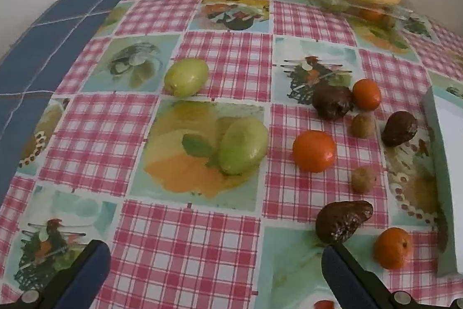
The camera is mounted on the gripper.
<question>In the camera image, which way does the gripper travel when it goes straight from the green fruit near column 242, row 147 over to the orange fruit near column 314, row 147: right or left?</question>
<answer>right</answer>
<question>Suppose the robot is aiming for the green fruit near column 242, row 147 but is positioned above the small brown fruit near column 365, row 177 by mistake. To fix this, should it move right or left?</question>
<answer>left</answer>
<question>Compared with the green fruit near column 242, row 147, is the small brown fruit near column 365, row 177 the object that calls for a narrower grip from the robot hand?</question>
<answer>yes</answer>
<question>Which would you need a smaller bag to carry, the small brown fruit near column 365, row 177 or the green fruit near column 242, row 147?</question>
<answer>the small brown fruit</answer>
